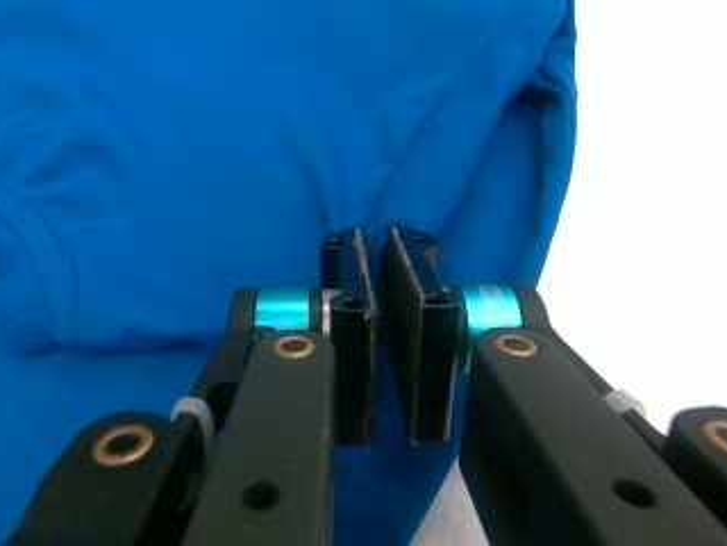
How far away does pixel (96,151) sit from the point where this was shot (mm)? 155 mm.
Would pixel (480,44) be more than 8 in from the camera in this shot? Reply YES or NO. NO.
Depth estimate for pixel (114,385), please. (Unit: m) 0.125 m.
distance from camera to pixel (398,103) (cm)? 16.2 cm.
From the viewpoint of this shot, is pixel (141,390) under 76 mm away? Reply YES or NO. NO.
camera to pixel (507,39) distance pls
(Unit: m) 0.162 m.
